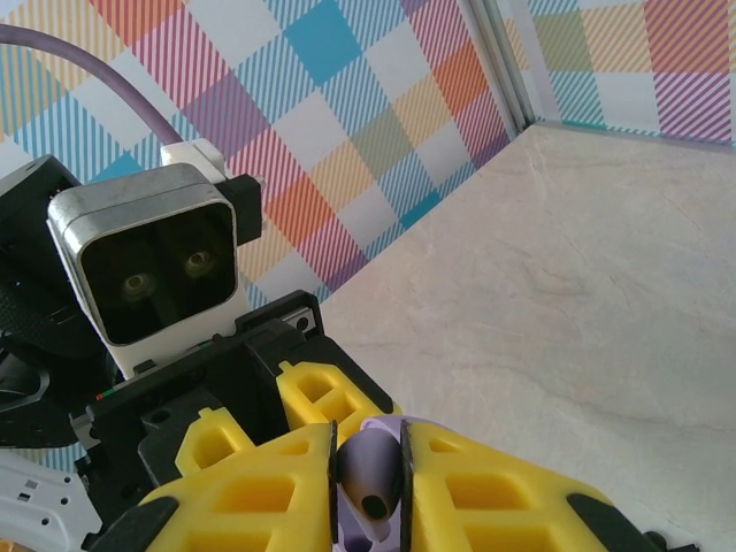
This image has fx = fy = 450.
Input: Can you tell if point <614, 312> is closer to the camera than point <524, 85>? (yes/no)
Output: Yes.
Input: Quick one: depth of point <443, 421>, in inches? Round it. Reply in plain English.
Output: Looks like 18 inches.
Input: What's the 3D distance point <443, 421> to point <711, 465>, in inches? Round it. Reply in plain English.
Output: Roughly 9 inches.
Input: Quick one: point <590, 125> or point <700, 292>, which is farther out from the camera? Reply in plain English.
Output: Point <590, 125> is further.
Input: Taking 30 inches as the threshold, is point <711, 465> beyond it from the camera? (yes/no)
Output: No.
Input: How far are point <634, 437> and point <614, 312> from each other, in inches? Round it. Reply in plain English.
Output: My estimate is 5 inches.
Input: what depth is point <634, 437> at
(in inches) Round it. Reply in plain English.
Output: About 14 inches from the camera.
